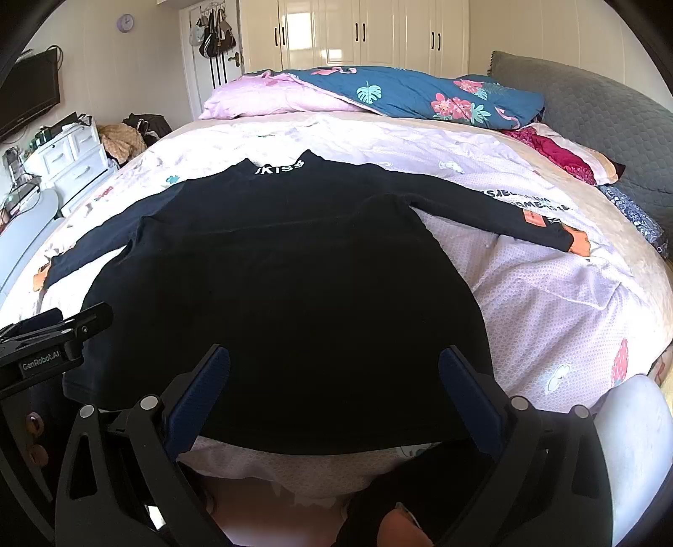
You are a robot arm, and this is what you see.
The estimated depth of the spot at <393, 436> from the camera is 14.6 cm.
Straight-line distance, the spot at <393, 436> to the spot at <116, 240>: 45.4 cm.
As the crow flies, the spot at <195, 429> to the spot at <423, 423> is 14.2 cm.
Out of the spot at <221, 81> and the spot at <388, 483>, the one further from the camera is the spot at <221, 81>.
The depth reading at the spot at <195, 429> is 7.1 cm.
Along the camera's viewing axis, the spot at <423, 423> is 14.7 cm out.
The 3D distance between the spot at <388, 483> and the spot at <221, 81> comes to 366.7 cm.
